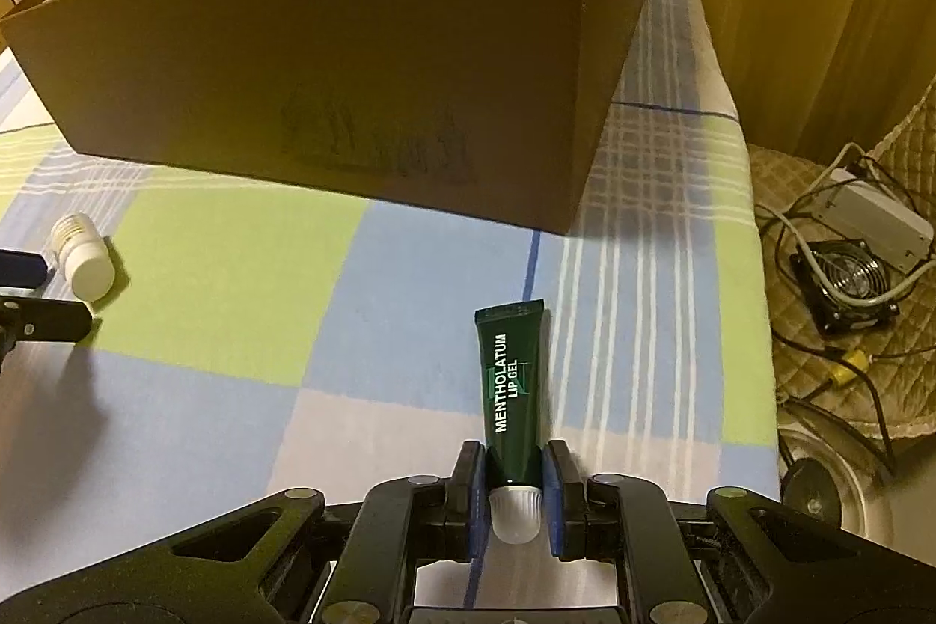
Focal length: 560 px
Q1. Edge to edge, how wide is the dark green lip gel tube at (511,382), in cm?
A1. Approximately 1.5 cm.

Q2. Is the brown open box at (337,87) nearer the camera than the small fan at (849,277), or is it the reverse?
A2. The brown open box.

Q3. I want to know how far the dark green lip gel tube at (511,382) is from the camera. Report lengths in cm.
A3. Approximately 17.1 cm.

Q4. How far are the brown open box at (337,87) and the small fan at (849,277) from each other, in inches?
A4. Approximately 22.6 in.

